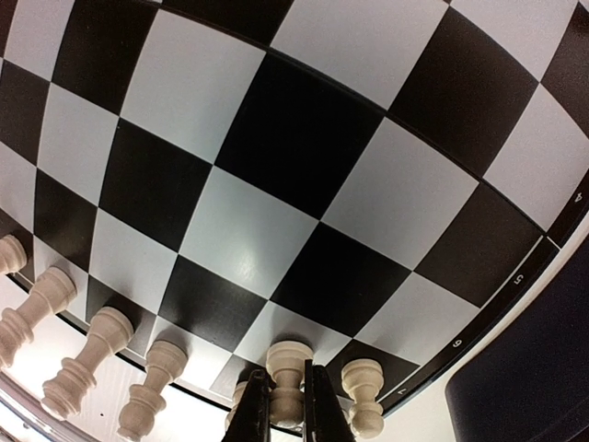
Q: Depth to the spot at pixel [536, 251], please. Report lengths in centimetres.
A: Approximately 7.9 centimetres.
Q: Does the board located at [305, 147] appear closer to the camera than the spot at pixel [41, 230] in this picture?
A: Yes.
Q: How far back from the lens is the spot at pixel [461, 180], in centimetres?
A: Approximately 7.4 centimetres.
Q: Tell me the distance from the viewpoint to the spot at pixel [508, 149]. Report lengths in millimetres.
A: Approximately 68 millimetres.
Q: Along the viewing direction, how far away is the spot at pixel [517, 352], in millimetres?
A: Approximately 99 millimetres.
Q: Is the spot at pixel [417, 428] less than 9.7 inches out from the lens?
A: Yes.
